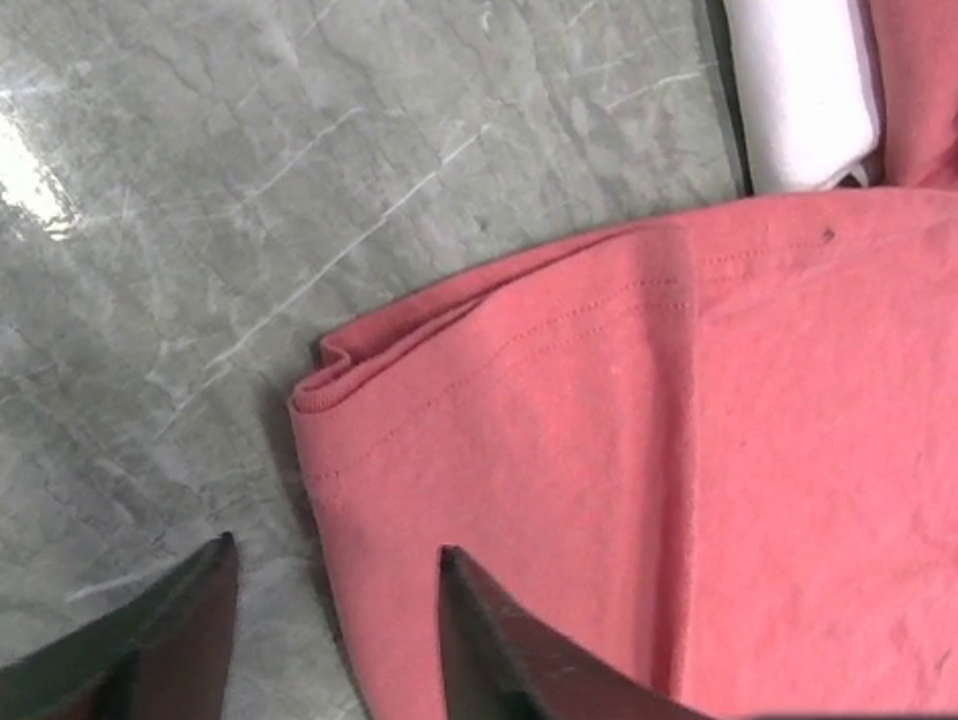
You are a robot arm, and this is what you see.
(1) Euclidean distance, fingertips → the red cloth located at [722, 431] in mm? Number only.
Solution: 169
